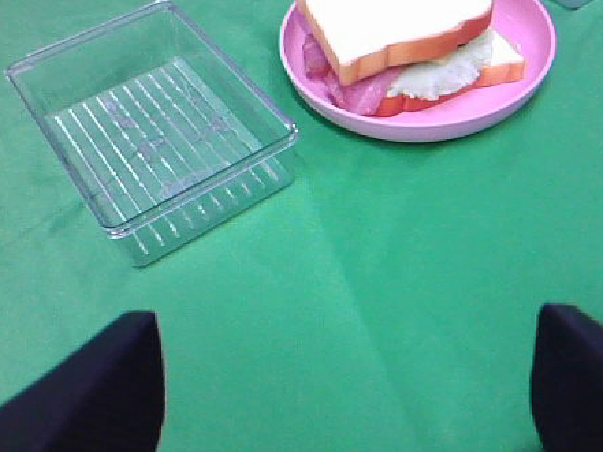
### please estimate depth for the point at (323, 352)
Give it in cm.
about 39.1 cm

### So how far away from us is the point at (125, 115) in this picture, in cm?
about 52.2 cm

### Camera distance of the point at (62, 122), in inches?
about 20.6 in

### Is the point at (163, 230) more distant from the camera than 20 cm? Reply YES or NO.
YES

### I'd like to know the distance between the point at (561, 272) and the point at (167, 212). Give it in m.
about 0.241 m

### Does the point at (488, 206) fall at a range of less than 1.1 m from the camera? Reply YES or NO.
YES

